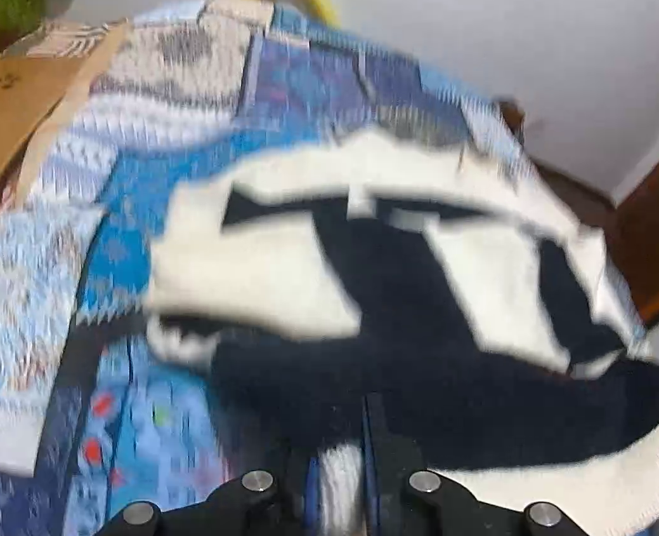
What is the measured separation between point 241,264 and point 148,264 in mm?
90

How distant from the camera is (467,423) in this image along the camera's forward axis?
0.15 m

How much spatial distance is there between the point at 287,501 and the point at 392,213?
266 millimetres

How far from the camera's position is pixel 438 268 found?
0.926 ft

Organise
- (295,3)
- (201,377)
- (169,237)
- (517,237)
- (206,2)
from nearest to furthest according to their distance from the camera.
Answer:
(201,377)
(169,237)
(517,237)
(206,2)
(295,3)

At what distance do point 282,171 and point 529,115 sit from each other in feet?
5.83

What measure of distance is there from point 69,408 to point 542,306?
0.38 meters

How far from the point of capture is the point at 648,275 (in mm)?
1656

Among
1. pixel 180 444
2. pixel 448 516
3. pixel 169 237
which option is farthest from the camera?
pixel 169 237

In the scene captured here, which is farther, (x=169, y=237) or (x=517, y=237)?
(x=517, y=237)

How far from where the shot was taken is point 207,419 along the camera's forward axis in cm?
19.3

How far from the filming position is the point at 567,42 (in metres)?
1.28

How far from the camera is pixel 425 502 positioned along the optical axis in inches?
2.63

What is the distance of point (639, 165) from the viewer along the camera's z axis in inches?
70.25

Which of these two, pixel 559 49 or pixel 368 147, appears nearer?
pixel 368 147

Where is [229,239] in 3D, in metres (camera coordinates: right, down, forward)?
(-0.069, -0.021, 0.264)

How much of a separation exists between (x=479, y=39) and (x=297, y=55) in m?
1.15

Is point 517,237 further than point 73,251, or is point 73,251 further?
point 517,237

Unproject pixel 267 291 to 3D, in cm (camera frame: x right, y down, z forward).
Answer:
(-3.7, 1.4, 23.6)

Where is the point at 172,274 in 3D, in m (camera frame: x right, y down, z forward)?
(-0.098, 0.003, 0.229)

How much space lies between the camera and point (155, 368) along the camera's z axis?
218 millimetres

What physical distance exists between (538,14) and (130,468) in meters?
1.85

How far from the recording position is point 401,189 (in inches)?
13.91
